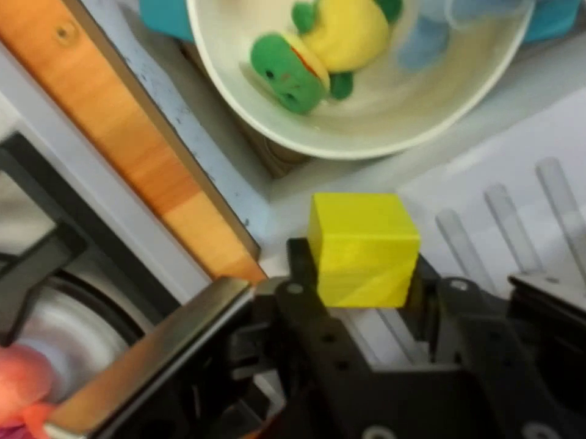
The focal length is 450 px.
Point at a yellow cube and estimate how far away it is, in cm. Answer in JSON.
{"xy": [365, 253], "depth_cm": 13.9}
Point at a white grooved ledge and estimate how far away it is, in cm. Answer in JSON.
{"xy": [534, 204], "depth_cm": 15.7}
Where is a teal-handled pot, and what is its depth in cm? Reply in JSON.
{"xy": [354, 152], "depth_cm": 18.1}
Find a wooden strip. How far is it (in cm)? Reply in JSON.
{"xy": [182, 197], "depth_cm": 16.5}
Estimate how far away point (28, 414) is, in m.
0.154
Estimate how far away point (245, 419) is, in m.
0.175
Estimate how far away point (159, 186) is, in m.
0.163
